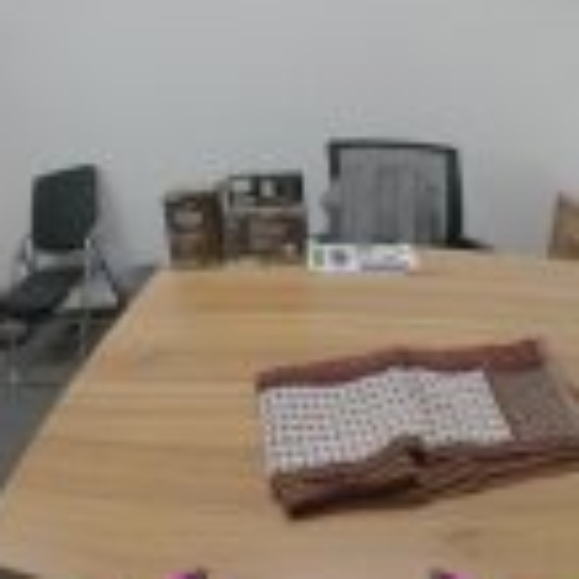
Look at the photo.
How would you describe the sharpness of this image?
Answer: The image is blurry and lacks fine detail.
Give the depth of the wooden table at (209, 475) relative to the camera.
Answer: 39.7 cm
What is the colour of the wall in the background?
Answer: Light grey or off-white.
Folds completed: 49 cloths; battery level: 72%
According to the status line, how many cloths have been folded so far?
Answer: 49 cloths
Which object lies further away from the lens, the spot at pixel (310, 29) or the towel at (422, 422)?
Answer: the spot at pixel (310, 29)
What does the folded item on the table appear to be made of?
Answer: It appears to be made of woven fabric.
